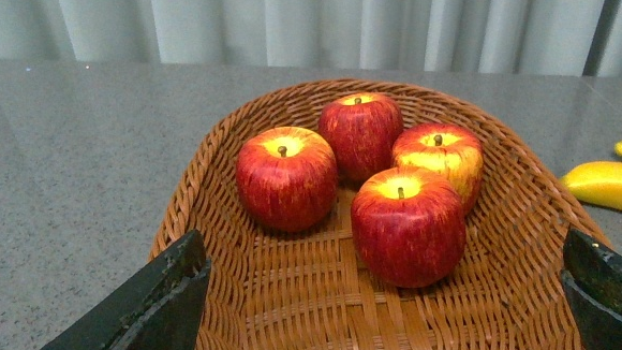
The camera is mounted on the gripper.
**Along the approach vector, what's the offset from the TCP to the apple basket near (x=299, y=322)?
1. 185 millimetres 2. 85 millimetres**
2.

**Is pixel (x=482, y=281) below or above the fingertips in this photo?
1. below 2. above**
1.

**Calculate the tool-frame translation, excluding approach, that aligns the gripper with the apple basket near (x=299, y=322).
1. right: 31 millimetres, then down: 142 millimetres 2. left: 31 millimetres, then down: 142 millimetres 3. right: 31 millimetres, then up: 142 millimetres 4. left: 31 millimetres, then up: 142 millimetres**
2.

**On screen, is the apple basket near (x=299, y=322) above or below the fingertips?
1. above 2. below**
2.

